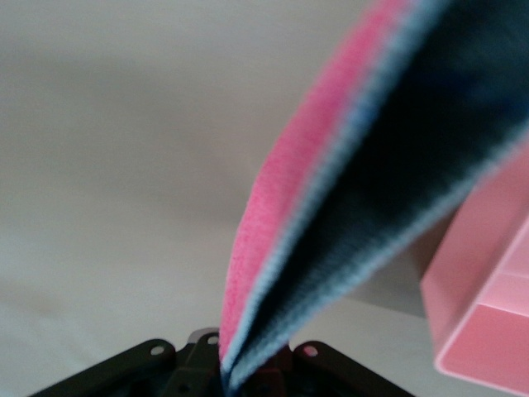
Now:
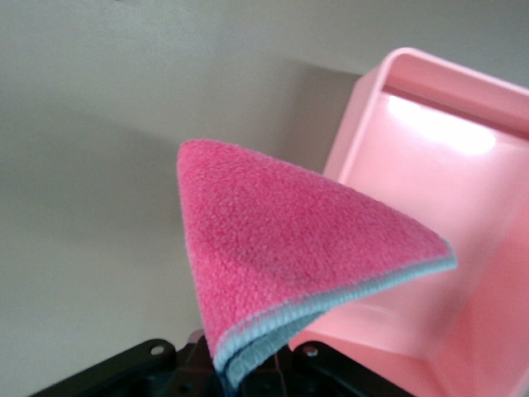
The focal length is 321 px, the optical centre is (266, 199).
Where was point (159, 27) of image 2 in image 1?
out of view
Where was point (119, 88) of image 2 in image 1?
[260, 36]
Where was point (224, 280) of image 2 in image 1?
moved
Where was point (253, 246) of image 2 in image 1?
moved
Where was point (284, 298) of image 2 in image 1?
moved
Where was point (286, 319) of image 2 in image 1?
moved
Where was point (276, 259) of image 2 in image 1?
moved
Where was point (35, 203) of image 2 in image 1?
[176, 170]
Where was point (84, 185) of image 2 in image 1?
[223, 148]
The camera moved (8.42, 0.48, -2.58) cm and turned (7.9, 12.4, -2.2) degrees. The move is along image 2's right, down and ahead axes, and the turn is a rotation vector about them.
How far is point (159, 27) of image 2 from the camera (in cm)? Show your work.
Same point in image 1: out of view, so can't triangulate
Depth ≈ 30.2 cm
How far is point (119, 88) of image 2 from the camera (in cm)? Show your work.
Same point in image 1: (260, 36)
Lens distortion: small
Without the rotation = (260, 36) rotated by (-7.9, -12.4, 2.2) degrees = (197, 84)
Parallax in x = 197 − 119 = 78 px
Pixels from centre = 197 − 266 = -69 px
Depth = (focal length × move right − pixels from centre × move ahead) ÷ parallax = (321 × 8.42 − (-69) × (-2.58)) ÷ 78 = (2702.82 − 178.02) ÷ 78 = 2524.8 ÷ 78 = 32.4 cm
